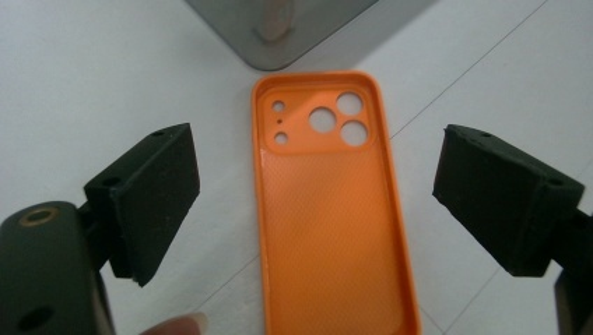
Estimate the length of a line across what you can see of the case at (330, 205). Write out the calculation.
True span: about 7.7 cm
Endpoints: (257, 210), (399, 201)
Span in pixels = sqrt((399 - 257)^2 + (210 - 201)^2) = 142 px
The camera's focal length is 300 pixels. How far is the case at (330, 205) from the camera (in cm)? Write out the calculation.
Depth = focal length * true span / span in pixels = 300 * 7.7 / 142 = 16.3 cm
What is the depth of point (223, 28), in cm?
19.4
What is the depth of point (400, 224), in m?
0.163
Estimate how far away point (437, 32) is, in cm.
20.6
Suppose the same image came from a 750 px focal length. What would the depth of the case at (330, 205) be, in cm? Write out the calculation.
Depth = focal length * true span / span in pixels = 750 * 7.7 / 142 = 40.7 cm
